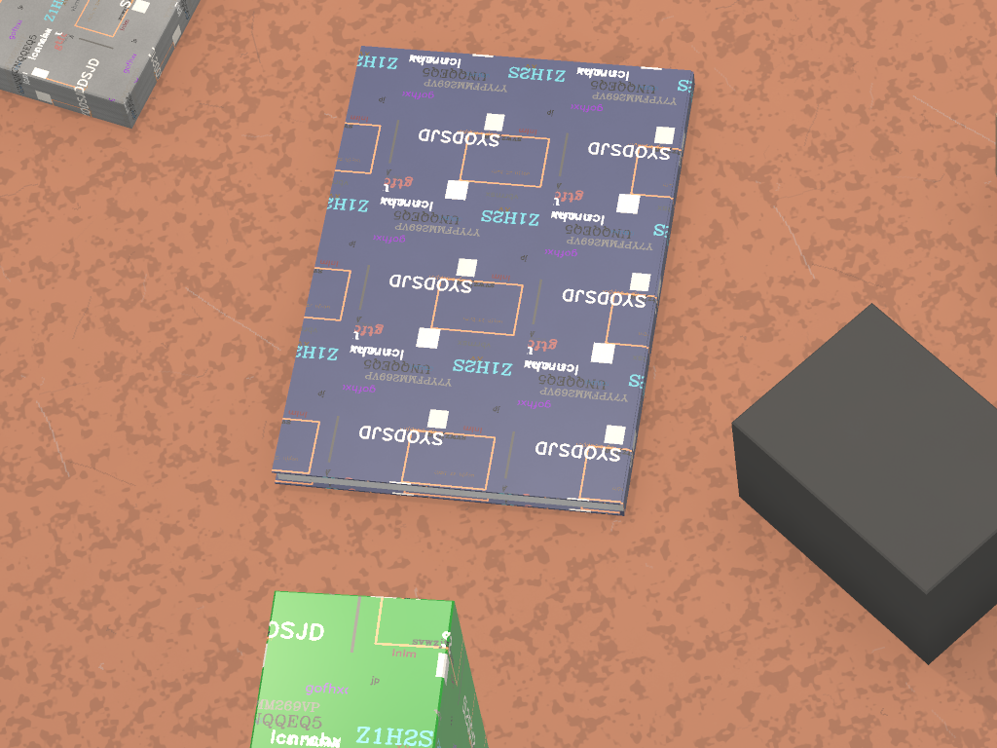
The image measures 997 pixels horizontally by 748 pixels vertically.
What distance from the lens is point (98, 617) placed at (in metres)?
1.872

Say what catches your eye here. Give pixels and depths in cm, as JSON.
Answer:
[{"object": "box", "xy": [881, 478], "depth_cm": 179.3}]

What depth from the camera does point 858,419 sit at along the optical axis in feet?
5.934

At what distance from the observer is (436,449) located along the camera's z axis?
6.186ft

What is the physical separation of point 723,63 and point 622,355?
0.556 feet

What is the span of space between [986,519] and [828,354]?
10.5cm

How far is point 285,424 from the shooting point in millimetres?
1900

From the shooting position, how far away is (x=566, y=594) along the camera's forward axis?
185.5 centimetres

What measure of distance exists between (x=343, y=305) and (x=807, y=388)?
0.762ft

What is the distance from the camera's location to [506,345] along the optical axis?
75.17 inches

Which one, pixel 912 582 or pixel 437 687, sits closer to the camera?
pixel 437 687

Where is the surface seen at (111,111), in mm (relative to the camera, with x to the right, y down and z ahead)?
(-180, -122, 1995)

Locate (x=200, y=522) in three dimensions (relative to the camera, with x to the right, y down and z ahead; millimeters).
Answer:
(-132, 66, 1891)

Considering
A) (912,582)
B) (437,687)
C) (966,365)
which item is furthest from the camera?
(966,365)

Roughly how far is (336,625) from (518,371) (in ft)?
1.007

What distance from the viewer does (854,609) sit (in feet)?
6.028

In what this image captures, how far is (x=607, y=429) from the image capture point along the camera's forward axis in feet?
6.175

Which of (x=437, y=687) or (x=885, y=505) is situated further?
(x=885, y=505)
